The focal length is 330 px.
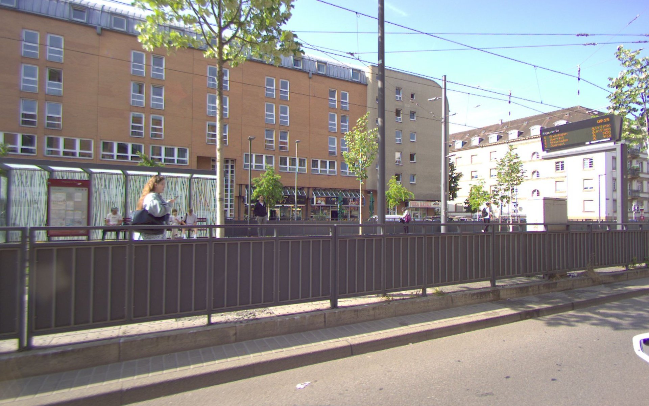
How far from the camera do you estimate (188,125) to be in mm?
32757

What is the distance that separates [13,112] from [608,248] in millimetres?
37919

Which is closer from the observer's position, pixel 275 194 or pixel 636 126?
pixel 636 126

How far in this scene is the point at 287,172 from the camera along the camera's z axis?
3728 centimetres

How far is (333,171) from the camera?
4008 centimetres

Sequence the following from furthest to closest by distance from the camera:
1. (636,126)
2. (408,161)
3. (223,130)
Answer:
(408,161), (223,130), (636,126)

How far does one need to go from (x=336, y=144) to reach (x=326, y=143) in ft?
4.69

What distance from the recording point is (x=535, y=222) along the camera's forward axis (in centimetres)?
588

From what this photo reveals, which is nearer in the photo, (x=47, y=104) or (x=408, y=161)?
(x=47, y=104)

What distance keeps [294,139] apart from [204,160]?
32.8ft

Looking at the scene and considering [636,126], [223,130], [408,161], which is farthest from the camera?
[408,161]

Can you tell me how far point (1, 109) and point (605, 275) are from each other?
3836cm

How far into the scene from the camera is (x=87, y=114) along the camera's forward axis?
29108 mm

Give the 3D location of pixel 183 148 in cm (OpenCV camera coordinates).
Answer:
(-1525, -585, 3530)

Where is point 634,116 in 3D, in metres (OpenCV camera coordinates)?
(9.26, -2.58, 10.02)

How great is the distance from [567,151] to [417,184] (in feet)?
122

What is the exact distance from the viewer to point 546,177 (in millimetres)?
56518

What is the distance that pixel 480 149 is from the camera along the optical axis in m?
66.5

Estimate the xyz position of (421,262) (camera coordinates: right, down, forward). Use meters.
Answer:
(1.32, 0.76, 4.64)

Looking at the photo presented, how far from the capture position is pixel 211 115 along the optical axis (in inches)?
157

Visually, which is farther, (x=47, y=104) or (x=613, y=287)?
(x=47, y=104)

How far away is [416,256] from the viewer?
4603 mm

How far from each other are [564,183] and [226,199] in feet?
174
